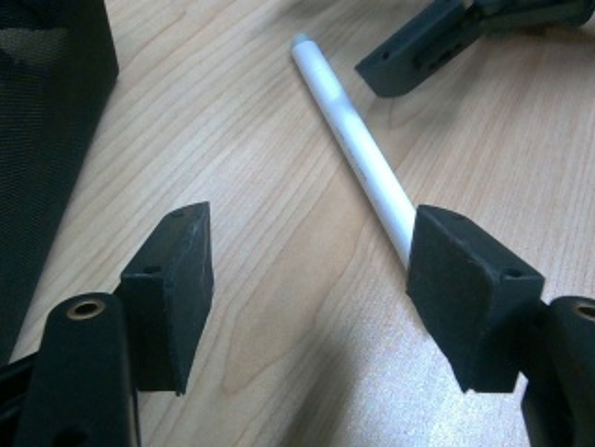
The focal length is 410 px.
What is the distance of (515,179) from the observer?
0.174 m

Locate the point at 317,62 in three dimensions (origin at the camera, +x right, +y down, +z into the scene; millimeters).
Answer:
(9, -73, 185)

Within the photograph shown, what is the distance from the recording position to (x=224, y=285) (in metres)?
0.135

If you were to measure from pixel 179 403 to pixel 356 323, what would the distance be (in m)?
0.060

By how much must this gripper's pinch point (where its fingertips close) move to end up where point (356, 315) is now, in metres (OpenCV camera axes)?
(0.016, 0.023, 0.021)

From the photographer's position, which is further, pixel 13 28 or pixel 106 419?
pixel 13 28

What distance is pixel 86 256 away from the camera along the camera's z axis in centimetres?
13.6

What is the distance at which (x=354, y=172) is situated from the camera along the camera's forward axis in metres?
0.167

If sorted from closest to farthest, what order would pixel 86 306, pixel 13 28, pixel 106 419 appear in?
pixel 106 419, pixel 86 306, pixel 13 28

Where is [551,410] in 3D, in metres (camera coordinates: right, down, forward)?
(0.041, 0.030, 0.066)

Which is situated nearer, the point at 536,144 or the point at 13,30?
the point at 13,30

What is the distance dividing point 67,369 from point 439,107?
0.608ft

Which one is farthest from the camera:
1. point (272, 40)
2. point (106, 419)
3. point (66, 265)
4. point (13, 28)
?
point (272, 40)

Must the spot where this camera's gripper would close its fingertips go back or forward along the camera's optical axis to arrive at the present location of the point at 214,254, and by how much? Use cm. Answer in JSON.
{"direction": "forward", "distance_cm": 2.7}

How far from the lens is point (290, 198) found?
0.515 feet

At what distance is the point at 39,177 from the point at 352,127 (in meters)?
0.116

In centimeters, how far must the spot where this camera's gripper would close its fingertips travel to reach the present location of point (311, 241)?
3.4

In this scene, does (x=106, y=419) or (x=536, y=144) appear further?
(x=536, y=144)

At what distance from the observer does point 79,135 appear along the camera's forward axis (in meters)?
0.150

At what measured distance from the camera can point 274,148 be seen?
0.557 ft

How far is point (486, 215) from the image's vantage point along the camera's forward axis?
0.162 meters

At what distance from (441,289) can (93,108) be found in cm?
14.9

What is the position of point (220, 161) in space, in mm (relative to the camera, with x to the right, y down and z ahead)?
(-32, -25, 163)

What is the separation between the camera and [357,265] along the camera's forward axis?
0.144 meters

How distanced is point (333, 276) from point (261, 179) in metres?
0.049

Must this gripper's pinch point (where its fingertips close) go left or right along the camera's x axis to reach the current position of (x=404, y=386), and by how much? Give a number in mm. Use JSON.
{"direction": "right", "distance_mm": 29}

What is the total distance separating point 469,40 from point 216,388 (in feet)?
0.469
